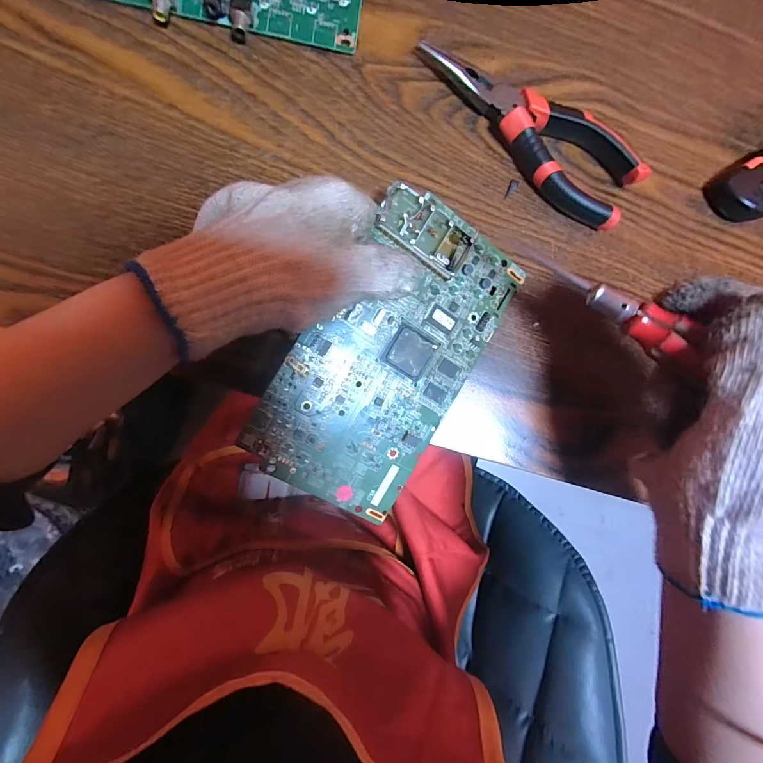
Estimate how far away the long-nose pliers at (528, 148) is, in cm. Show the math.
Edge pixels: (420, 42), (618, 186)
Physical span across the line of sight ≈ 15.3 cm
Apparent span = √((618 - 420)² + (186 - 42)²) = 245 px
Focal length ≈ 380 px
Distance = focal length · physical span / apparent span = 380 · 15.3 / 245 = 23.7 cm
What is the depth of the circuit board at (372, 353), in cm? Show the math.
Edge pixels: (459, 219), (300, 491)
Physical span across the line of sight ≈ 18.8 cm
Apparent span = √((459 - 300)² + (491 - 219)²) = 315 px
Distance = focal length · physical span / apparent span = 380 · 18.8 / 315 = 22.7 cm
